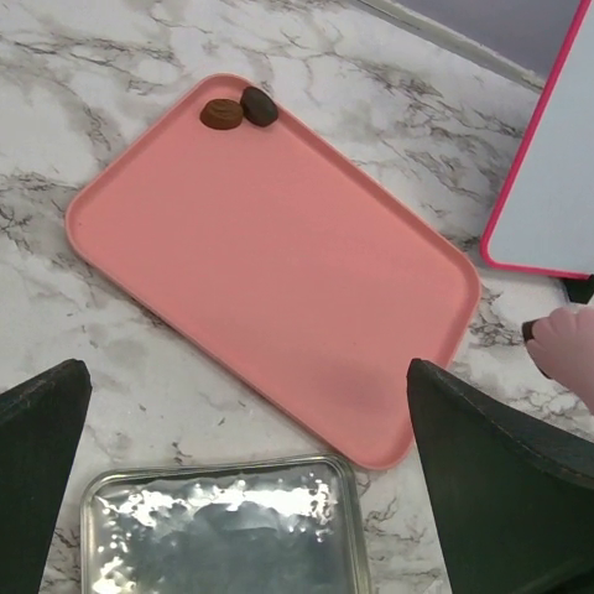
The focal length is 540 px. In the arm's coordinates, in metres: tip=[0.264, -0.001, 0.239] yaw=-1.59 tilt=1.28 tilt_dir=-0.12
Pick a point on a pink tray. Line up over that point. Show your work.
Pink tray: pixel (233, 222)
Going straight down, the gripper lands at: (145, 458)
Error right in the picture ≈ 0.053 m
Error up in the picture ≈ 0.182 m
Picture right, in the arm's axes = (cos(yaw), sin(yaw)) = (cos(-1.59), sin(-1.59)) = (-0.019, -1.000)
Picture up, in the arm's axes = (-sin(yaw), cos(yaw)) = (1.000, -0.019)
Move = error right * picture right + error up * picture up = 0.053 * (-0.019, -1.000) + 0.182 * (1.000, -0.019) = (0.181, -0.056) m
Goal = tip + move = (0.264, -0.001) + (0.181, -0.056) = (0.445, -0.057) m
Length of the move = sqrt(0.181^2 + (-0.056)^2) = 0.189 m
Lined up to begin with (within 0.02 m)? 0.189 >= 0.02, so no
